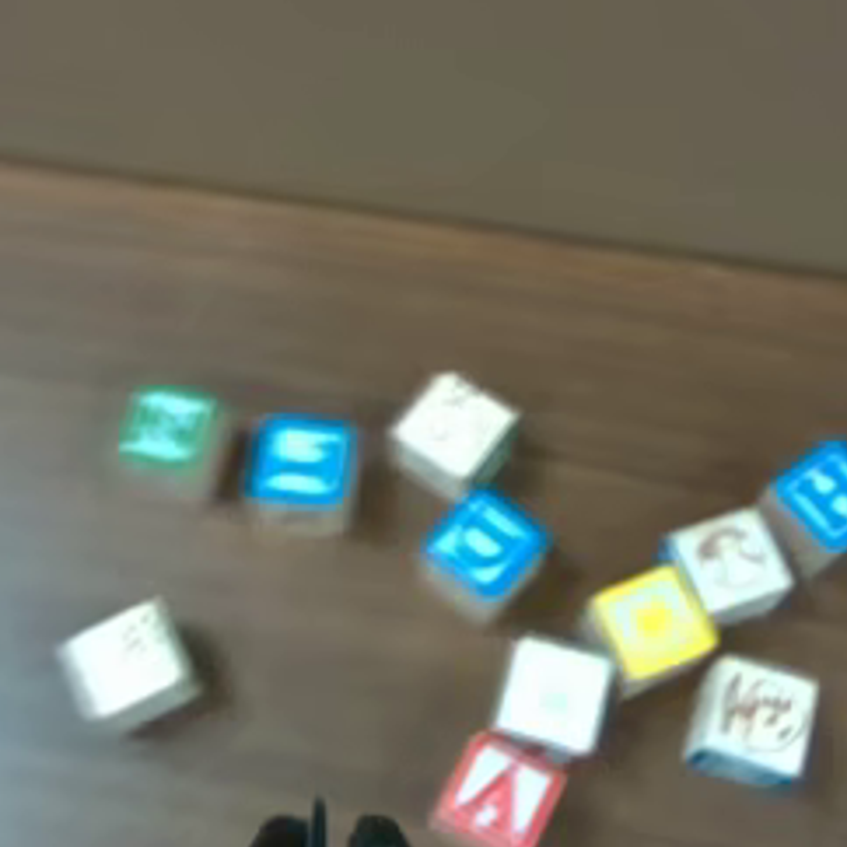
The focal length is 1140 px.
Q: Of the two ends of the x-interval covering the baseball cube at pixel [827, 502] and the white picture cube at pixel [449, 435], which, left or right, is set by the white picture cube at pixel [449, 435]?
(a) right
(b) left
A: (b)
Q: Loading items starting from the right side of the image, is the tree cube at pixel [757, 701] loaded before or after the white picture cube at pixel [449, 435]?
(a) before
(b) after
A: (a)
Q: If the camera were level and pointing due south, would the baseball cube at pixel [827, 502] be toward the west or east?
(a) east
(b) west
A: (b)
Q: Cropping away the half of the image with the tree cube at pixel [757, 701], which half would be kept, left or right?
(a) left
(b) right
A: (a)
